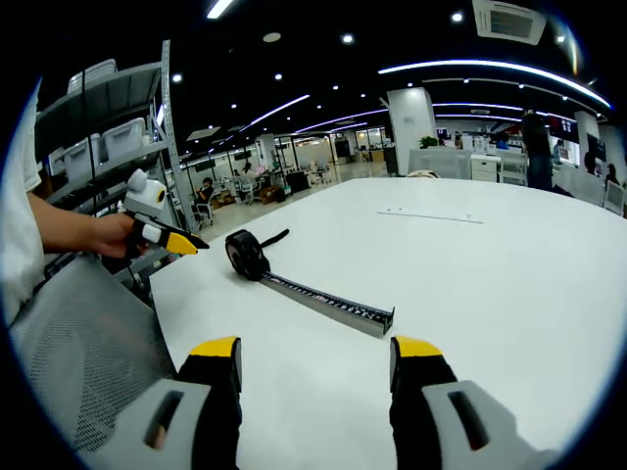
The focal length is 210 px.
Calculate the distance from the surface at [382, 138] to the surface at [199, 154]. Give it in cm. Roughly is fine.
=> About 534 cm
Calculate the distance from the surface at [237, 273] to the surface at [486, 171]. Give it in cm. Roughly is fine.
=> About 328 cm
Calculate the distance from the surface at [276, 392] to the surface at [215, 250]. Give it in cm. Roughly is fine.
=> About 48 cm
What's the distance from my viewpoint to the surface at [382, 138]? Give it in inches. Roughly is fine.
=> About 205 in
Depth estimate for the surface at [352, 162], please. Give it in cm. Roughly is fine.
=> About 562 cm
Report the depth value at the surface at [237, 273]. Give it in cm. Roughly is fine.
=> About 39 cm
